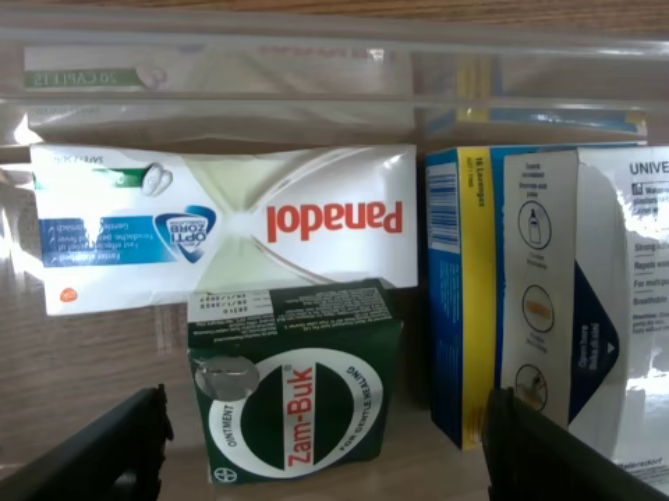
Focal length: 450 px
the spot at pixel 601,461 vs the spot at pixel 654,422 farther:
The spot at pixel 654,422.
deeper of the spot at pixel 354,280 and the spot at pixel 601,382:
The spot at pixel 354,280.
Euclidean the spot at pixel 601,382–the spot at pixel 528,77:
13.2 cm.
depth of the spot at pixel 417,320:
18.6 cm.
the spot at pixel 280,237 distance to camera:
14.9 cm.
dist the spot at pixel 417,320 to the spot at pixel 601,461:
12.2 cm.
